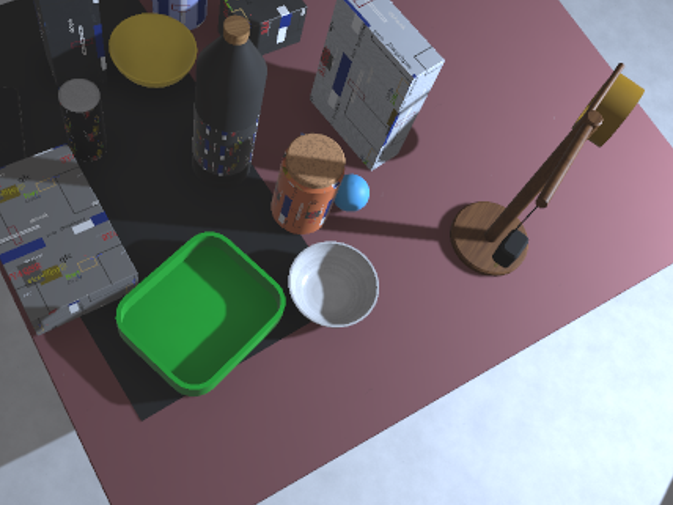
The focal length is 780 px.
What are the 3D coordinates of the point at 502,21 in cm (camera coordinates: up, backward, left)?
(41.7, -140.9, -29.9)

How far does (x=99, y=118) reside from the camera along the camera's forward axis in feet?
3.486

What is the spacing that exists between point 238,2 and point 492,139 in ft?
1.530

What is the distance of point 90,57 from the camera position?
3.708 ft

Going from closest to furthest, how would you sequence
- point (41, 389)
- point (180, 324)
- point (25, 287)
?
point (25, 287) → point (180, 324) → point (41, 389)

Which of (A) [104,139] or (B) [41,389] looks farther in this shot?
(B) [41,389]

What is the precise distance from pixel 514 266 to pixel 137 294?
56.2 cm

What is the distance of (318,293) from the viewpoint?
111.7cm

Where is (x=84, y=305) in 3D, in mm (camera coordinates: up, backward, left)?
(-70, -1016, 331)

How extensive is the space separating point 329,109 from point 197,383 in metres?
0.476

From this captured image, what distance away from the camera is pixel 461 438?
6.201ft

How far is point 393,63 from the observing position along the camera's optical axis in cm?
102.7

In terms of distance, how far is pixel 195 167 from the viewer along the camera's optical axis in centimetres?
114.4

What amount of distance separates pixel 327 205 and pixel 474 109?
37.6cm

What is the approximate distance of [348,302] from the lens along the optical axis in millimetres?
1119

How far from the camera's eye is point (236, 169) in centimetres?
111.7

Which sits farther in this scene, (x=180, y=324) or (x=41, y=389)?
(x=41, y=389)

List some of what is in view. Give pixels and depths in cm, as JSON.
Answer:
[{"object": "box", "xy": [52, 238], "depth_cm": 101.5}]
